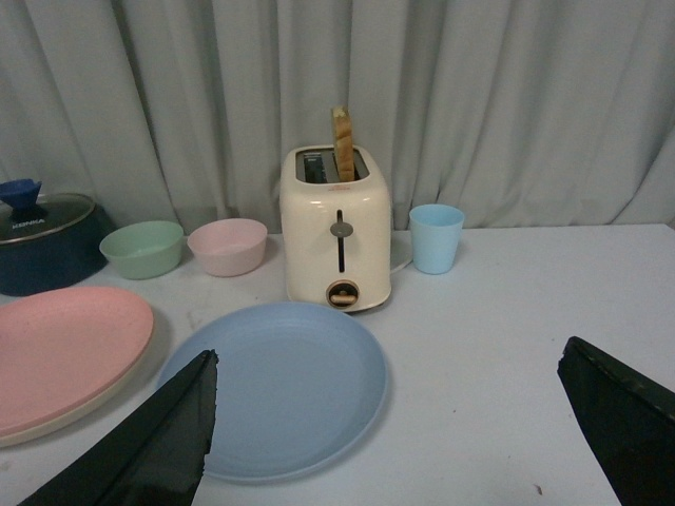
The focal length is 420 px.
### Ignoring left-right and up-down, how far ahead of the fingers along the gripper's axis is the blue plate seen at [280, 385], in metres? Use a full sentence.
The remaining forward travel before the fingers are even with the blue plate is 0.231m.

### Estimate the left/right move needed to align the gripper with the blue plate. Report lengths in metres. Use a full sentence.
The off-center distance of the blue plate from the gripper centerline is 0.068m to the left.

### As seen by the hand camera, should the hand move up or down to line up on the blue plate? Use a full sentence.
In the wrist camera image, pointing straight at the blue plate requires the gripper to move down.

